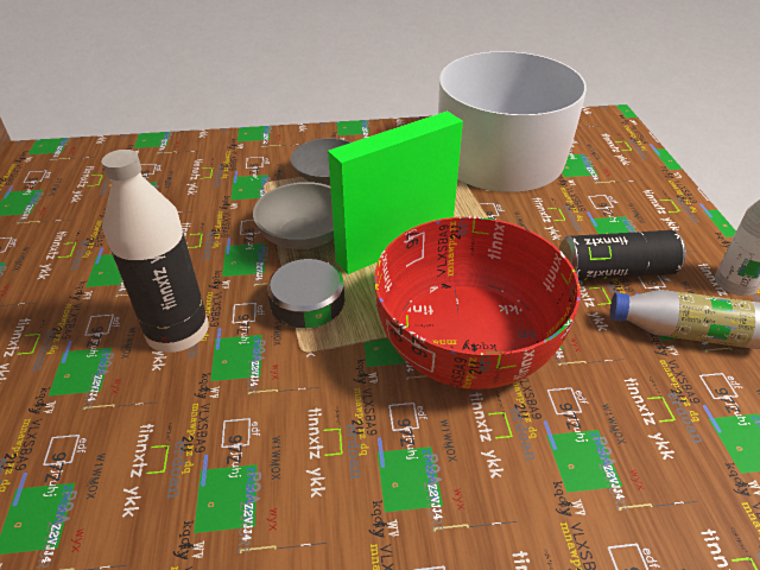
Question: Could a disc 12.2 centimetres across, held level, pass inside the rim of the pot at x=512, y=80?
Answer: Yes

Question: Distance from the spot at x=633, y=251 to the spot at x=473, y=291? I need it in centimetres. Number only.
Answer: 18.7

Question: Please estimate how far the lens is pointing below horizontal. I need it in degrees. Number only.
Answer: 43

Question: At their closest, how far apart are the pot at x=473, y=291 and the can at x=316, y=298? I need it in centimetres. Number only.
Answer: 4.8

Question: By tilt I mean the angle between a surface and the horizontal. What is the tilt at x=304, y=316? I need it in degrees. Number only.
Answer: 88

